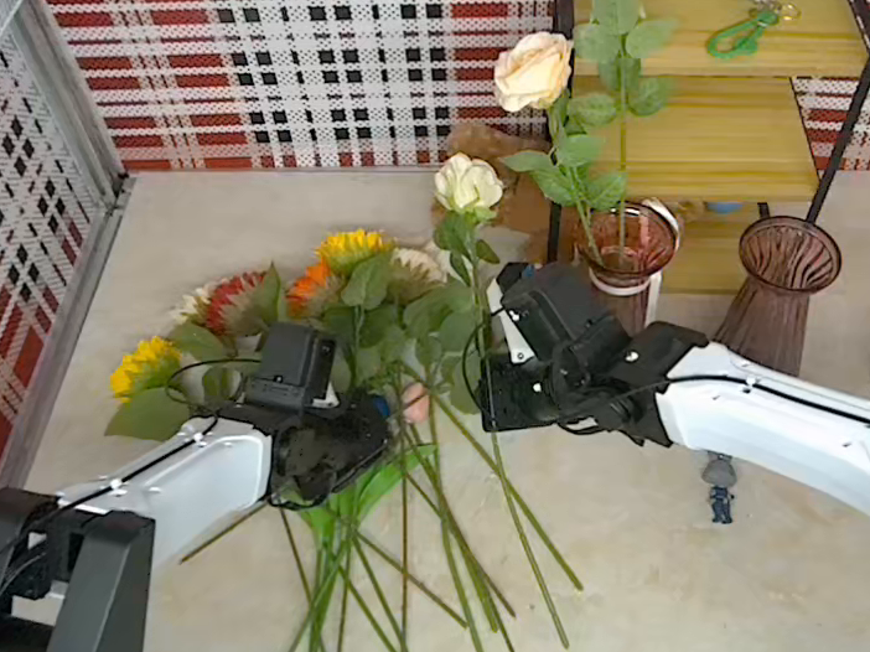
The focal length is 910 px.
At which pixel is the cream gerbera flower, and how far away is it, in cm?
(193, 304), 103.1 cm
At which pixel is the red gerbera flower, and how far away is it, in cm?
(233, 306), 98.8 cm
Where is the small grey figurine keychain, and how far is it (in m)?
(720, 472), 0.948 m
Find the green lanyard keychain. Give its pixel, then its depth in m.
(736, 40), 0.874 m
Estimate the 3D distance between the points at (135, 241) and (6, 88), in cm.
23.5
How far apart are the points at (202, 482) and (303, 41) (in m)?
0.695
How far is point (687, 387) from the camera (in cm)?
61.1
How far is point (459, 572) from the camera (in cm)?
89.3
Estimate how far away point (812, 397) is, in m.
0.567
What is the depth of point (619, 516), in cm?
92.9
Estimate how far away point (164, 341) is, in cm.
102.0
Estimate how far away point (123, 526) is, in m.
0.478
